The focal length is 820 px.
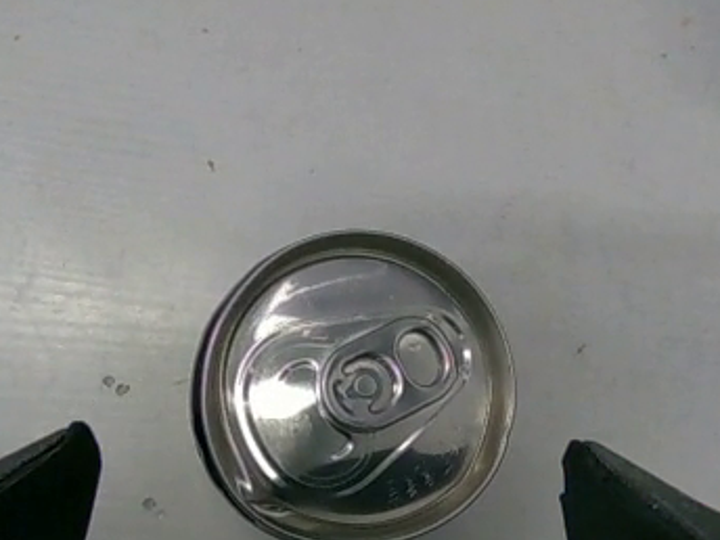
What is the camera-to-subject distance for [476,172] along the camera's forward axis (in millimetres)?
312

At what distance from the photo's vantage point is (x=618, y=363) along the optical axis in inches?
11.93

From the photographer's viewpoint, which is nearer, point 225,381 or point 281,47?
point 225,381

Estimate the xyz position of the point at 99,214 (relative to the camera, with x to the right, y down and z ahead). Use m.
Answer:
(-0.089, -0.019, 0.284)

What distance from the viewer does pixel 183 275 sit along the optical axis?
0.284 metres

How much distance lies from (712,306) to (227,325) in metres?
0.241

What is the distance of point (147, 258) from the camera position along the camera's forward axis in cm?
28.3

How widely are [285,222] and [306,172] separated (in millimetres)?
20

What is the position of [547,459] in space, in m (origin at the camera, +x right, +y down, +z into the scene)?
(0.067, 0.068, 0.289)

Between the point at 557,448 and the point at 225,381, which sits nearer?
the point at 225,381

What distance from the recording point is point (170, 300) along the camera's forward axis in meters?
0.281

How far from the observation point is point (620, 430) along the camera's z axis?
0.297 m

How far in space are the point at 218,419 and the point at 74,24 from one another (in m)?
0.216

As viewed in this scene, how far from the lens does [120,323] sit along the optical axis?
0.905 ft

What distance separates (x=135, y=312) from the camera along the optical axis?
0.911 ft

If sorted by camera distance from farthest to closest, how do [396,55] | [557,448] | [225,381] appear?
[396,55] > [557,448] > [225,381]

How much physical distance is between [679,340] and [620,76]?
0.351 ft

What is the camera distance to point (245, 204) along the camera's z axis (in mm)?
294

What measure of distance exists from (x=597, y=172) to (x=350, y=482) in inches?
8.80

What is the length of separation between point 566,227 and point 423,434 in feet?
0.644

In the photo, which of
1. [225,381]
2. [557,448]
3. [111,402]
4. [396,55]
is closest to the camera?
[225,381]

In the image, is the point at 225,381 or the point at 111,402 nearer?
the point at 225,381

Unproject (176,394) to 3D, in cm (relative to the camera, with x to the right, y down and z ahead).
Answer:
(-6.2, 4.2, 27.3)
